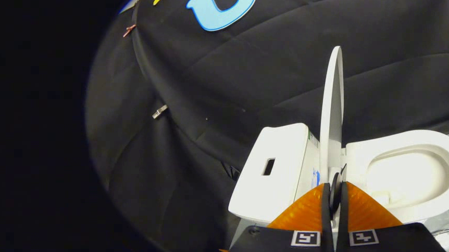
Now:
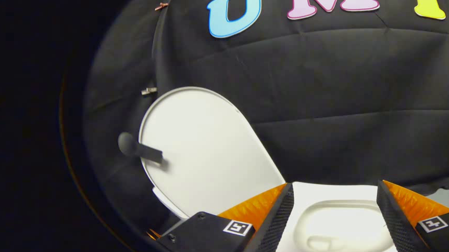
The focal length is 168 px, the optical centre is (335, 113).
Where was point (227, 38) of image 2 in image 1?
[227, 27]
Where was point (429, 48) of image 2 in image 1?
[434, 1]
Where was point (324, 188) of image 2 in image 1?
[375, 142]
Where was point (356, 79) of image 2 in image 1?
[376, 36]
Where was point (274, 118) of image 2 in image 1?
[308, 88]
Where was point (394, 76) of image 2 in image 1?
[409, 29]
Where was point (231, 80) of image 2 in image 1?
[248, 66]
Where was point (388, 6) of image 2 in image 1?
out of view
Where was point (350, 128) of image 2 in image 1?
[380, 81]
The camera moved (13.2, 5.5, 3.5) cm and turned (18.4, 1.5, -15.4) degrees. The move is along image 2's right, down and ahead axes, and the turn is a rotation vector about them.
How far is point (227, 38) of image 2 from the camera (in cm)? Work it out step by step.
Same point in image 1: (227, 27)
Lens distortion: too large to triangulate
Depth ≈ 56.1 cm
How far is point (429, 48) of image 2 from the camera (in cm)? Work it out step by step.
Same point in image 1: (434, 1)
Lens distortion: too large to triangulate
Depth ≈ 56.2 cm
